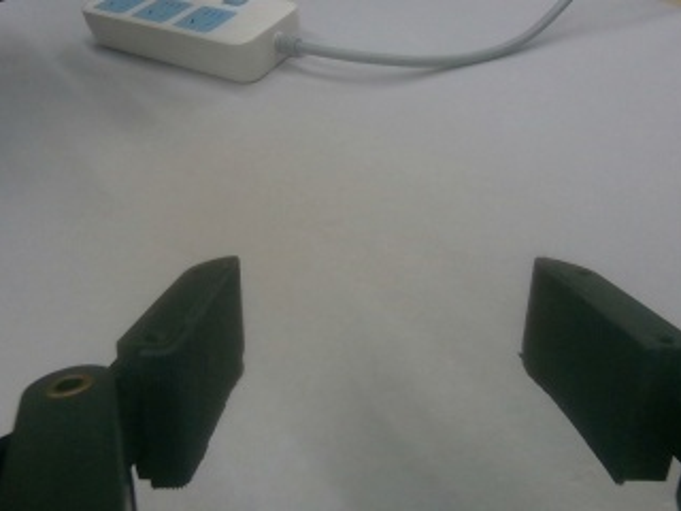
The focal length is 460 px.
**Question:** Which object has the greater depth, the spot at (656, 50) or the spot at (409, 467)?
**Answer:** Farther: the spot at (656, 50)

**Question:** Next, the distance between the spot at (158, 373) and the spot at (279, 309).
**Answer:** About 13.4 cm.

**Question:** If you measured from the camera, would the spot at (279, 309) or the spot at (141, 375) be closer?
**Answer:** I'd say the spot at (141, 375).

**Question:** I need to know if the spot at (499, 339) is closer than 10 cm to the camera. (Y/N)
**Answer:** N

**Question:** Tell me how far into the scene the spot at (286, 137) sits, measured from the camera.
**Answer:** Estimated at 27.4 cm.

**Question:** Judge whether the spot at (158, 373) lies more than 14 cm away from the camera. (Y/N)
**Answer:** N

